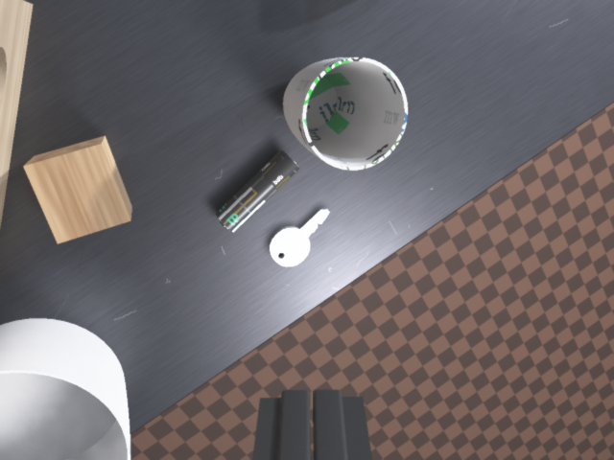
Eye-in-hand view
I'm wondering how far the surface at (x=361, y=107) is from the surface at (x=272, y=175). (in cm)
5.7 centimetres
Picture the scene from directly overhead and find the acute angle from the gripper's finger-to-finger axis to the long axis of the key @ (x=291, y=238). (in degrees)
61°
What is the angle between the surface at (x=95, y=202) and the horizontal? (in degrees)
0°
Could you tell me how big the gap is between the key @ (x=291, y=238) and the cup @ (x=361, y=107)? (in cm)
4.4 centimetres
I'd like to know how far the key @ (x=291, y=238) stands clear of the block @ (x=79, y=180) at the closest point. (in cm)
7.7 centimetres
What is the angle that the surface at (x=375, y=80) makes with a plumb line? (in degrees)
2°
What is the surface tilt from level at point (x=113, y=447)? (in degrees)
85°
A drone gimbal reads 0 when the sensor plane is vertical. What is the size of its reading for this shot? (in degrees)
67°
